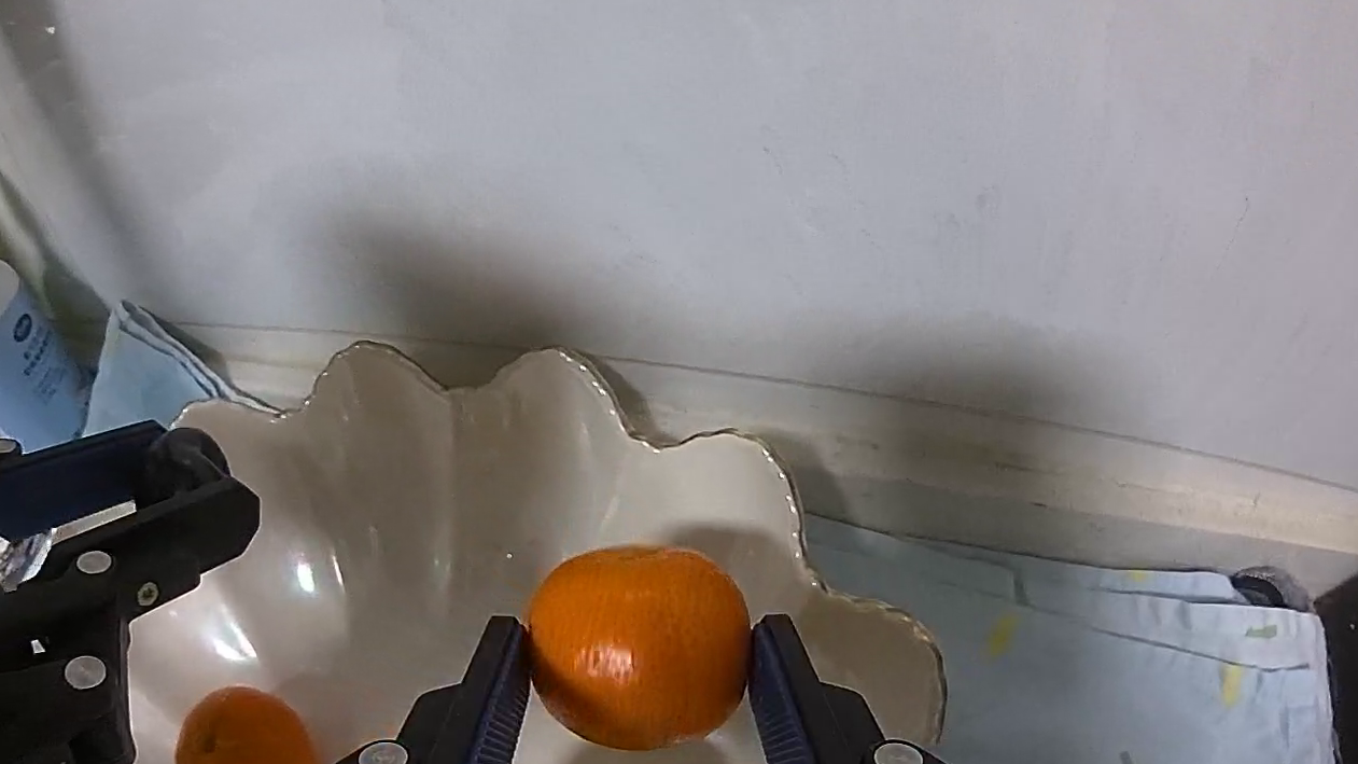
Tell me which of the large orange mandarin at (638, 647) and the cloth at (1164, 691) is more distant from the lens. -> cloth
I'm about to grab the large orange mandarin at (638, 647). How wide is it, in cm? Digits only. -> 3.8
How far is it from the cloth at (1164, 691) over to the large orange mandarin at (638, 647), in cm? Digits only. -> 18.6
